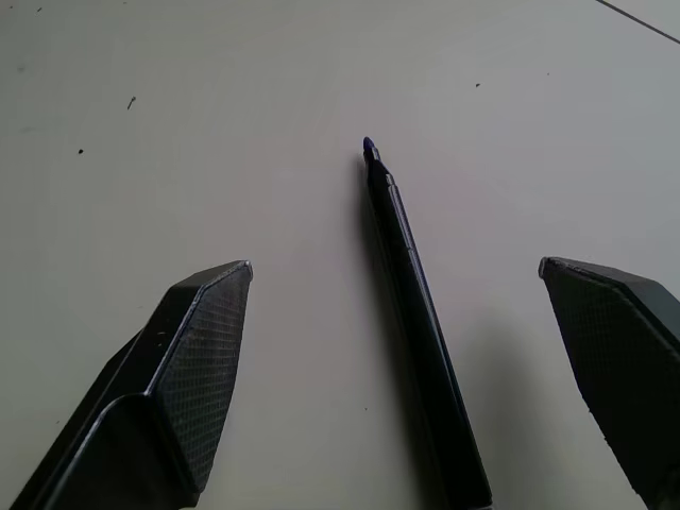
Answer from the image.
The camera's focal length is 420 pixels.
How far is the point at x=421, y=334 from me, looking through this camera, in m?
0.103 m.

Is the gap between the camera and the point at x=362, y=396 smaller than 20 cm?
Yep.

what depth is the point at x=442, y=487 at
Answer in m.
0.092 m.

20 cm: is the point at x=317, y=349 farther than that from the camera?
Nope.

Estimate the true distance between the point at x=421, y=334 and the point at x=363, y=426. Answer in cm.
2.6 cm.

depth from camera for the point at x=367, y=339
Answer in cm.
11.3 cm.

